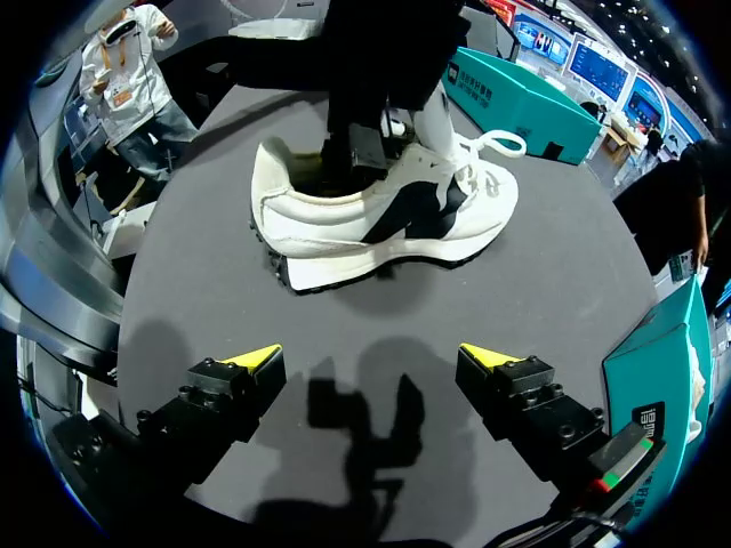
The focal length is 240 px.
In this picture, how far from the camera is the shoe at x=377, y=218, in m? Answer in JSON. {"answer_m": 0.179}
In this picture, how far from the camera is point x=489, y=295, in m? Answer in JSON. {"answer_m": 0.230}
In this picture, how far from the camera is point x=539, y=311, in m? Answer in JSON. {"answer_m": 0.221}
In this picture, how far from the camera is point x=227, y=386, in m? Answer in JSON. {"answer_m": 0.058}
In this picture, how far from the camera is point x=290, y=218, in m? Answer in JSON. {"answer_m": 0.166}
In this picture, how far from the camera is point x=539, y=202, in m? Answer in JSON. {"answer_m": 0.311}
